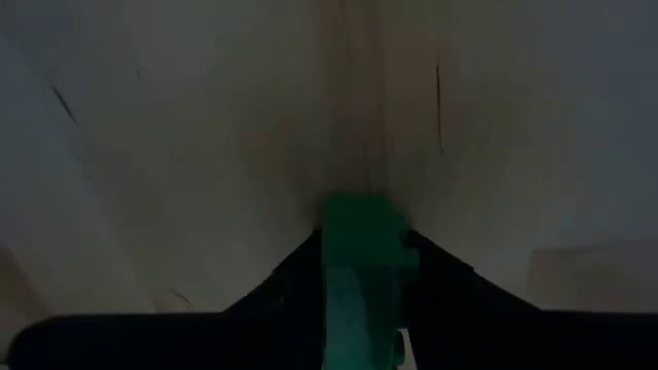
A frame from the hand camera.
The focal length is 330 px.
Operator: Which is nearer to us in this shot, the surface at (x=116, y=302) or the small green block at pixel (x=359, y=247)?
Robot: small green block at pixel (x=359, y=247)
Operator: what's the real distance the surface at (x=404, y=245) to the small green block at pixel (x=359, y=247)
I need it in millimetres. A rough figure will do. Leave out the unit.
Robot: 13
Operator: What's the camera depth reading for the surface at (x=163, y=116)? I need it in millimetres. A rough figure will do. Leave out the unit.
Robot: 88
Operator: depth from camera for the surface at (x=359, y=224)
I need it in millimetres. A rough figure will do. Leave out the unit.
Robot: 87
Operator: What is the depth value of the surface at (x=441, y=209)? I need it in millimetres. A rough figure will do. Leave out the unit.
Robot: 98
